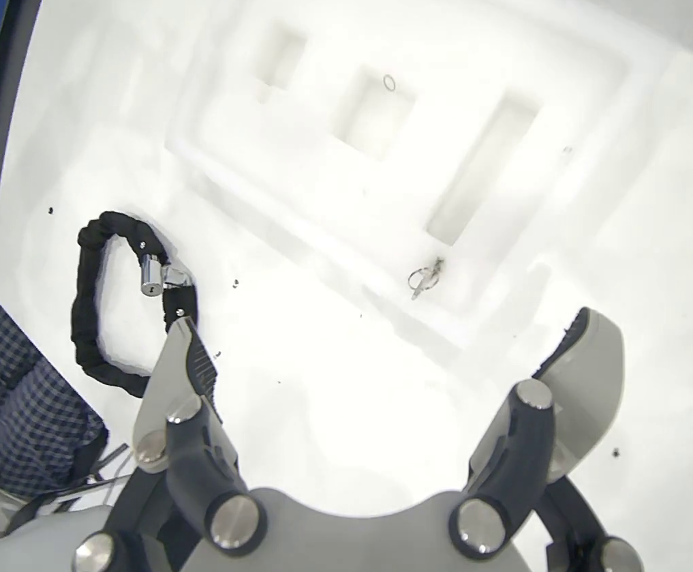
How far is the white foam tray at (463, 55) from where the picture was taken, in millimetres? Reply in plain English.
Looks like 202 mm.

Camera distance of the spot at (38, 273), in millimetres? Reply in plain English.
471 mm or so.

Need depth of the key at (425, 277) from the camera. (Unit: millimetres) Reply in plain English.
Around 224 mm.

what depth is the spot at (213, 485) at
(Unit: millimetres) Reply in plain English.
Depth: 67 mm.

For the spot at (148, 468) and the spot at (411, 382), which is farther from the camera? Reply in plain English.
Farther: the spot at (411, 382)

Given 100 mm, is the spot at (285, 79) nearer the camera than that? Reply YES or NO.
NO.

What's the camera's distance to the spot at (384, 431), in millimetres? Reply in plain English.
It's 283 mm away.

